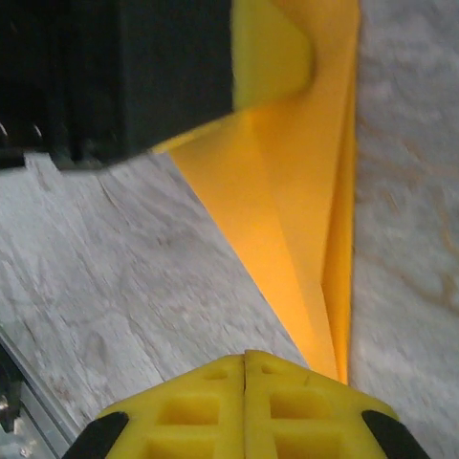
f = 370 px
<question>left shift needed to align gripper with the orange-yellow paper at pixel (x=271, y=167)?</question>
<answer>No</answer>
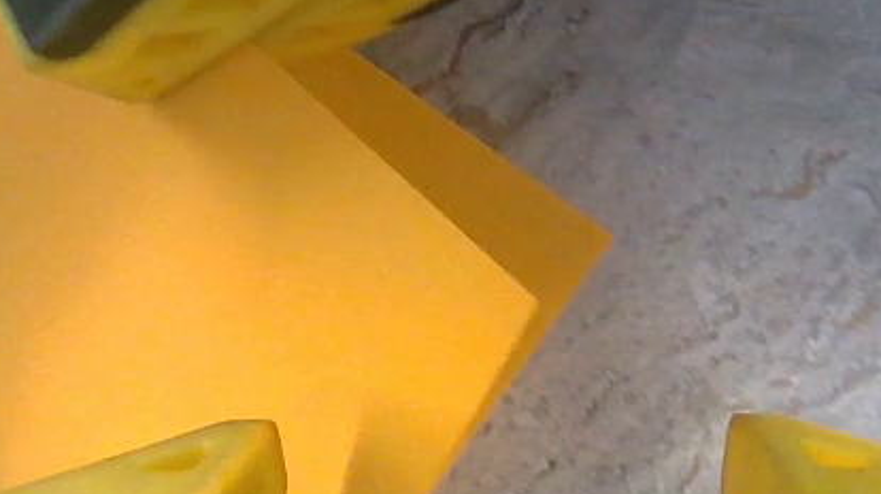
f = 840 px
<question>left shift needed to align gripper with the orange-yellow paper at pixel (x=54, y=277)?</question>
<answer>Yes</answer>
